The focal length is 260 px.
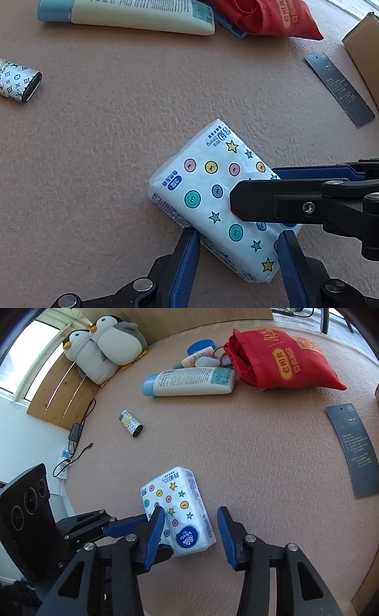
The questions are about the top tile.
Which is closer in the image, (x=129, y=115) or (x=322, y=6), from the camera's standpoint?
(x=129, y=115)

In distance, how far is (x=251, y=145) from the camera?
171 millimetres

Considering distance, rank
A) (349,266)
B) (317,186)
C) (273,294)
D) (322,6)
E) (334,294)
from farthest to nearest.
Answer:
(322,6)
(349,266)
(273,294)
(317,186)
(334,294)

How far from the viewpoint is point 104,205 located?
12.9 centimetres

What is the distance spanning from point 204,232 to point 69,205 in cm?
7.1

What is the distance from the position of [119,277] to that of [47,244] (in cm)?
4.0

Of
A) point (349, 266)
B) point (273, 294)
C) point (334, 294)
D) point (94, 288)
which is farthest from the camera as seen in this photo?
point (349, 266)

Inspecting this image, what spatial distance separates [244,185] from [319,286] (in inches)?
2.14

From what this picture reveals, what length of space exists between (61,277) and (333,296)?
0.119 m

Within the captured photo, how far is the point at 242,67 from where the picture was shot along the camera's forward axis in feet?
0.662

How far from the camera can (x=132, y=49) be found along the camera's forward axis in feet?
0.583

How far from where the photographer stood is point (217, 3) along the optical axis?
0.651 feet

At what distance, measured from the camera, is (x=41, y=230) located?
114 mm

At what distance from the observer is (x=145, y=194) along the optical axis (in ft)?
0.452

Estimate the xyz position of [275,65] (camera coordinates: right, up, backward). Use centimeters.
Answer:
(7.5, 8.2, -21.8)

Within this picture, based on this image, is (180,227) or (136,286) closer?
(136,286)

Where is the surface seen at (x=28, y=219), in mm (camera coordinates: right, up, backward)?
(-86, -32, -114)

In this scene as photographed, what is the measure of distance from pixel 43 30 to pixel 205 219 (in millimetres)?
184

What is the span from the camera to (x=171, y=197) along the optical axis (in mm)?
114

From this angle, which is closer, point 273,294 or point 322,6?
point 273,294

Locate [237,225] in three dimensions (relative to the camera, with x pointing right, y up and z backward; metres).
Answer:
(0.022, -0.033, -0.115)

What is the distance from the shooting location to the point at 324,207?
8.2 centimetres
